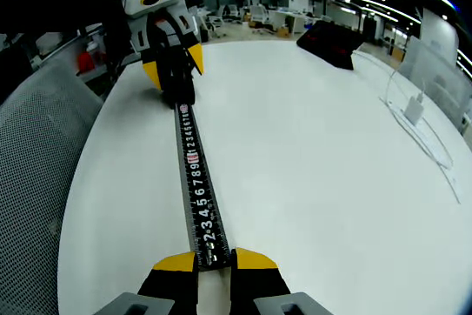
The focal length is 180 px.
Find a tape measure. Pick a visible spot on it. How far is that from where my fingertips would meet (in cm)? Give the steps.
Where the fingertips would meet: pixel (220, 244), depth ≈ 12.5 cm
Tape measure: pixel (204, 220), depth ≈ 13.4 cm
Ahead = object depth − fingertip depth = 13.4 − 12.5 = 0.9 cm
Right of the fingertips ≈ -1.2 cm
Down from the fingertips ≈ -1.6 cm
Total distance = √(ahead² + right² + down²) = √(0.9² + (-1.2)² + (-1.6)²) = 2.2 cm
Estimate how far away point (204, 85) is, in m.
0.303
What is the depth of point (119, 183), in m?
0.180
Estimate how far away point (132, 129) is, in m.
0.242
